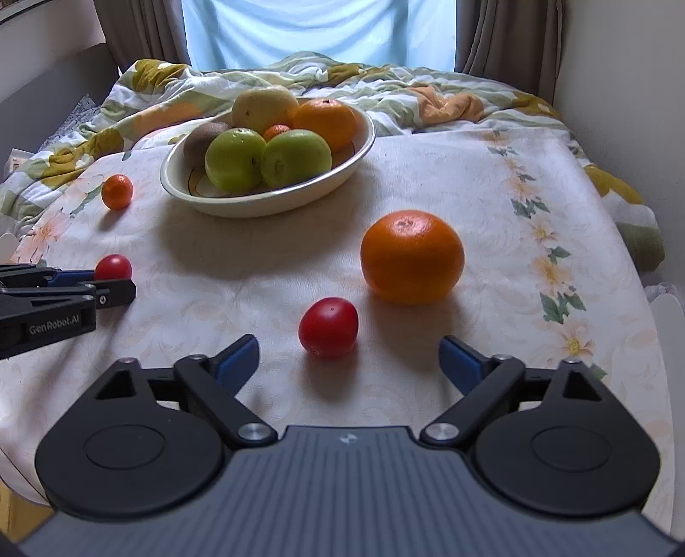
Which way across the photo must the cloth near (540, 292) be dragged so that it reaches the large orange near (412, 254)? Answer right or left.
Answer: left
For the bowl near (189, 184) to end up at the red fruit near (329, 327), does it shift right or left?
Answer: right
If the gripper fingers can only open to 4 in, is the large orange near (412, 254) narrow enough to fit between them? True or false?
Answer: true
Vertically in the image, from the red fruit near (329, 327) to the bowl near (189, 184): up or down?
Answer: up
Would the red fruit near (329, 327) be too wide for fingers opened to 0.5 in? True or false?
Answer: true
would the bowl near (189, 184) travel farther from the camera or closer to it on its way to the red fruit near (329, 327)?
Answer: closer
